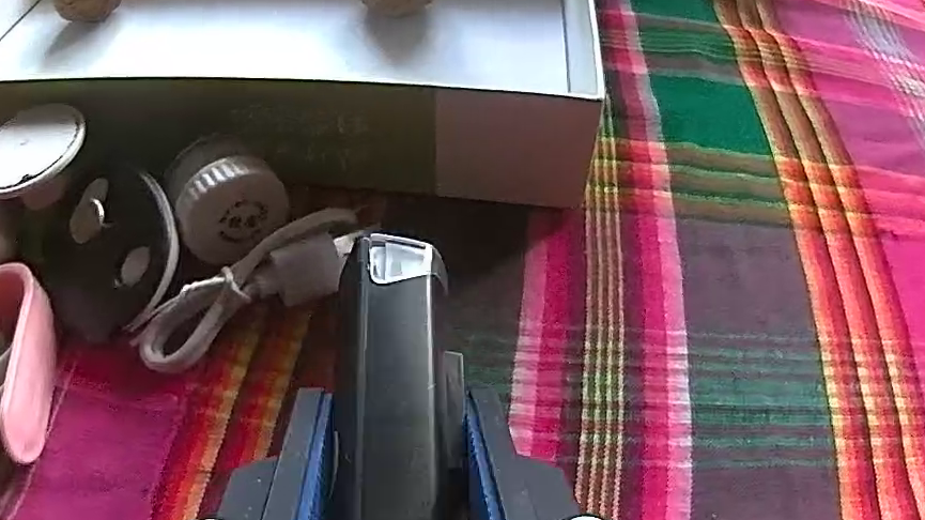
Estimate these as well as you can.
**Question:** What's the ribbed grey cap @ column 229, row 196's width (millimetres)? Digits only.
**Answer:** 25

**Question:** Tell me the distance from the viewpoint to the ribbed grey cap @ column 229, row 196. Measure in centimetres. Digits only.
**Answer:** 14.4

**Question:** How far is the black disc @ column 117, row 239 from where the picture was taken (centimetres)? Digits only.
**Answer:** 14.3

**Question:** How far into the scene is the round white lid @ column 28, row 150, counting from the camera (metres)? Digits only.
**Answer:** 0.149

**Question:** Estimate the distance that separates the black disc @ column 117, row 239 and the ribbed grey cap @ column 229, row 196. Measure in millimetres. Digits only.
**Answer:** 29

